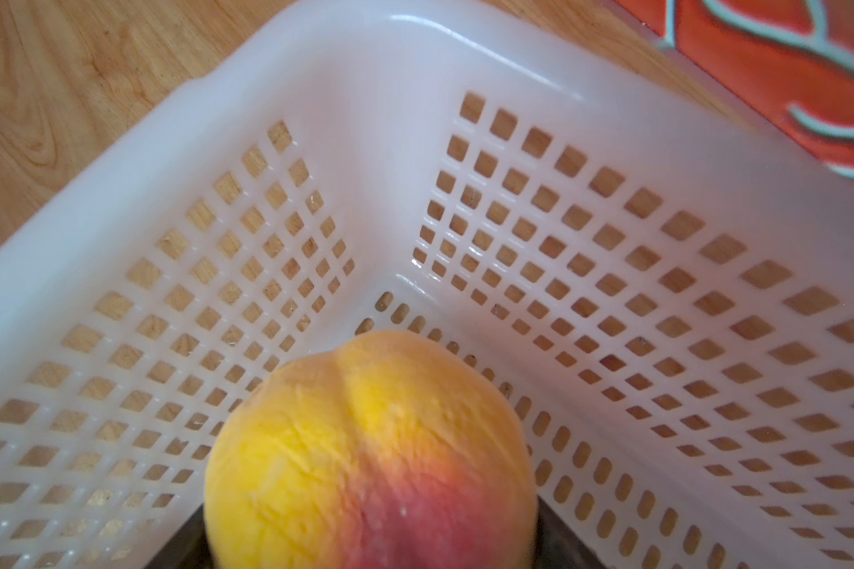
- gripper centering move for the white basket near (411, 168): 1cm to the right, 7cm up.
- gripper advance to level with the white basket: 8cm.
